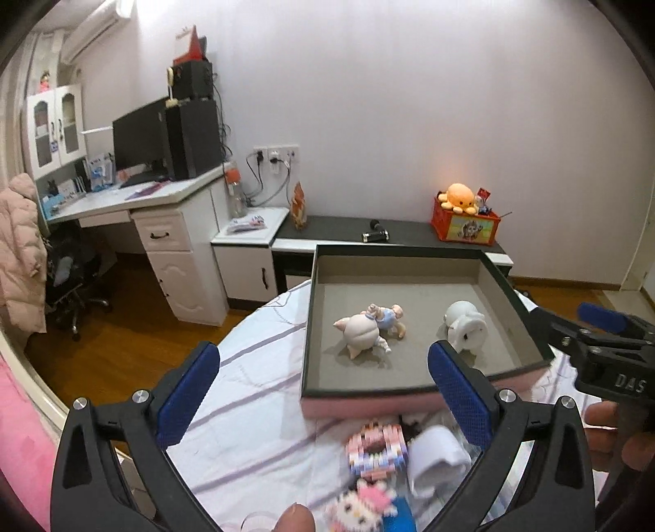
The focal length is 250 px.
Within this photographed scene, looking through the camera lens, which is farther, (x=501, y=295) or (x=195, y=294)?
(x=195, y=294)

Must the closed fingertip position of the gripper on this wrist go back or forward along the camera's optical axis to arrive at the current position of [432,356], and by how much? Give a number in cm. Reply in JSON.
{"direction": "back", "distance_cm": 2.9}

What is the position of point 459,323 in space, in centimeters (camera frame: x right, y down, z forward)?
(15.3, 6.0, 24.6)

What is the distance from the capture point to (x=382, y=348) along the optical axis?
0.263m

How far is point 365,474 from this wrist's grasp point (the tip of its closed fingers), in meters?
0.132

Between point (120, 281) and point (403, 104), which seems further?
point (120, 281)

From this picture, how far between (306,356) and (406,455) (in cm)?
12.7

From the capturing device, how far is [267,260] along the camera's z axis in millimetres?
1119

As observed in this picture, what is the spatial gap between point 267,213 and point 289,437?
121.9 centimetres

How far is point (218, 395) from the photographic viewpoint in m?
0.229

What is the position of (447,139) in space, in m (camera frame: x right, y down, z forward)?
(0.642, -0.661, 1.039)

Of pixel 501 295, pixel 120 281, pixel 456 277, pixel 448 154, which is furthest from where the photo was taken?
pixel 120 281

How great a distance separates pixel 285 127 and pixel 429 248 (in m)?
1.073

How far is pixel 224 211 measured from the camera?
119.4 cm

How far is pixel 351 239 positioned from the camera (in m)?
1.138

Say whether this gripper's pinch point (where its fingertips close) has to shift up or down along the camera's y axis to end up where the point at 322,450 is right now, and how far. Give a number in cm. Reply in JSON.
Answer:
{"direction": "down", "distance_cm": 13.0}

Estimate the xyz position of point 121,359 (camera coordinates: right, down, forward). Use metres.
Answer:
(-1.083, 0.487, 0.986)

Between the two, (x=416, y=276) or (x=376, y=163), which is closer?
(x=416, y=276)

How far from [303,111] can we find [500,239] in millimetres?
1373

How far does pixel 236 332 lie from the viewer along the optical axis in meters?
0.308

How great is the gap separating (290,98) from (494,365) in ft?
4.236

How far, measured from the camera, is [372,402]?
192 millimetres

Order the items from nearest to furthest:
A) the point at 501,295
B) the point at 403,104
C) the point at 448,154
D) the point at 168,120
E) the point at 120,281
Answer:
the point at 501,295 → the point at 168,120 → the point at 403,104 → the point at 448,154 → the point at 120,281

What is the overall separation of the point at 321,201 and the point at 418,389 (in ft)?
4.052

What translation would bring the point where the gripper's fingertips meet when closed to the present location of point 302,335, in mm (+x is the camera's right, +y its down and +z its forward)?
(-23, 47, 174)

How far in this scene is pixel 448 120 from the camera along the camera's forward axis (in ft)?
3.226

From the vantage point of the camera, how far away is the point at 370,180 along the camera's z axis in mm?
1231
